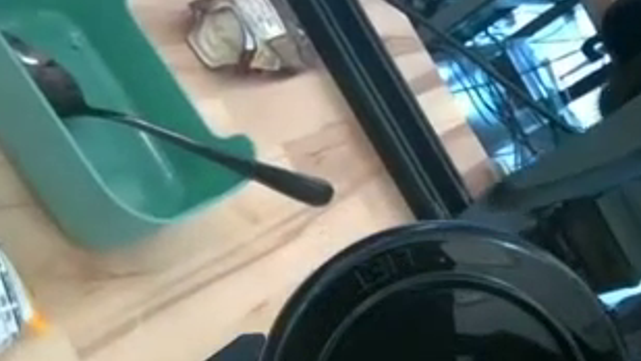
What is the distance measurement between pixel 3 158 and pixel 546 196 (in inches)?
10.85

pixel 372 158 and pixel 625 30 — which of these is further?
pixel 372 158

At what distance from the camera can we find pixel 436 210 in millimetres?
563

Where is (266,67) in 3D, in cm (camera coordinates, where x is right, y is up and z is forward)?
(-3.8, 8.1, 50.2)

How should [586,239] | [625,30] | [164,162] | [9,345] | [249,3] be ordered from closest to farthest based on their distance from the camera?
[625,30]
[9,345]
[164,162]
[586,239]
[249,3]

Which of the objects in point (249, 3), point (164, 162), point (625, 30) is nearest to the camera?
point (625, 30)

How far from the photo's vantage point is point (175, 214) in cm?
38.8

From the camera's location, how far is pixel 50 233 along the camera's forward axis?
1.097 feet

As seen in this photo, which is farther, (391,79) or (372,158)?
(391,79)

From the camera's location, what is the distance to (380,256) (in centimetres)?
7.9

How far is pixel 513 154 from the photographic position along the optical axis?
243.6 cm

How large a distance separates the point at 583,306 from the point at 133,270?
1.020 feet

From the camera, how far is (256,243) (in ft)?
1.400

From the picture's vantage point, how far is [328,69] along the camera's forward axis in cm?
58.0

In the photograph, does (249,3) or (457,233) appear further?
(249,3)

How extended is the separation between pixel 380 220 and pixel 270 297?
0.145m

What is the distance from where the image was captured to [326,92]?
22.15 inches

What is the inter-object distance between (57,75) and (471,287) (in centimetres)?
33.1

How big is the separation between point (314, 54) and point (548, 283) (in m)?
0.513

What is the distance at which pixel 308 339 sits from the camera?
78 millimetres

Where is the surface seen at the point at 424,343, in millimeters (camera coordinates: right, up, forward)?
(12, -19, 76)

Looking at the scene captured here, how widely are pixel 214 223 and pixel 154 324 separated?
0.269ft

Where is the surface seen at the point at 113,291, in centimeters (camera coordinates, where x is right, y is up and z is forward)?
(-10.5, -5.7, 34.2)
